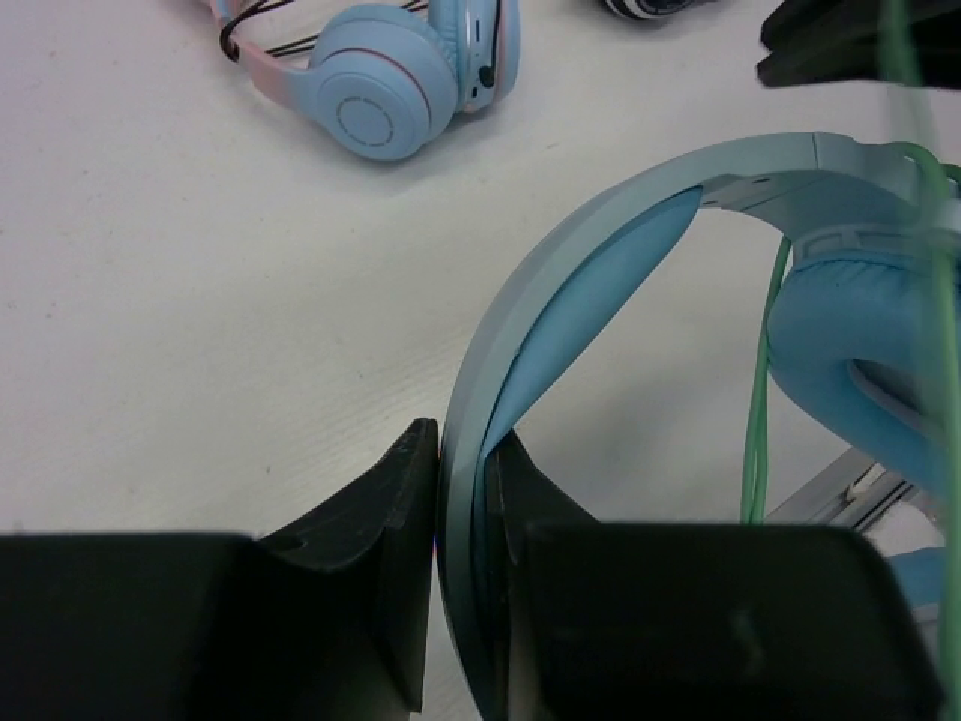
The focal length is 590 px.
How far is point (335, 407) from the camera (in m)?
0.307
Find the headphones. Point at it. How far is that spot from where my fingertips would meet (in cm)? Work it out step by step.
Where the fingertips would meet: at (461, 432), depth ≈ 14.9 cm
Headphones: at (385, 81), depth ≈ 30.5 cm
Ahead = object depth - fingertip depth = 30.5 - 14.9 = 15.6 cm
Right of the fingertips ≈ -4.6 cm
Down from the fingertips ≈ -16.6 cm
Distance = √(ahead² + right² + down²) = √(15.6² + (-4.6)² + (-16.6)²) = 23.2 cm
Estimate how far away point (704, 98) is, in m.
0.451
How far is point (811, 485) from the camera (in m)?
0.346
